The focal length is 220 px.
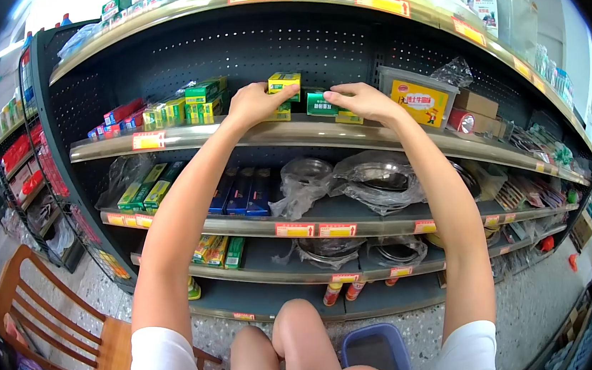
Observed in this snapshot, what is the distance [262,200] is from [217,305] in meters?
0.681

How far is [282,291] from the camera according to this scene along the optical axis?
2.807 ft

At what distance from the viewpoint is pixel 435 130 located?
1.451 feet

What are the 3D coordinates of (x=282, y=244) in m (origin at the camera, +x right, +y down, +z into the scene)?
(-0.046, 0.205, 0.742)

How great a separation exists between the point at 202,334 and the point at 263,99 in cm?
108.4

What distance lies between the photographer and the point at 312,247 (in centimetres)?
71.8

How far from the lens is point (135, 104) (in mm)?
481

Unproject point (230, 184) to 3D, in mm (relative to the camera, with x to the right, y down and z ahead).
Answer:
(-184, -2, 599)

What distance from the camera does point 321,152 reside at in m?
0.672

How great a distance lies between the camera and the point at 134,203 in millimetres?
534

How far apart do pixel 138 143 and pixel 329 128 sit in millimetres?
417

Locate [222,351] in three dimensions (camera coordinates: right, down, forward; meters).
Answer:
(-0.346, 0.769, 0.763)

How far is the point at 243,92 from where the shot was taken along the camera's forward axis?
0.330 m

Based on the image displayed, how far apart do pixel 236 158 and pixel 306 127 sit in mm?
338

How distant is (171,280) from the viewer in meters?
0.208

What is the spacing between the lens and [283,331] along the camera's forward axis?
54.6cm
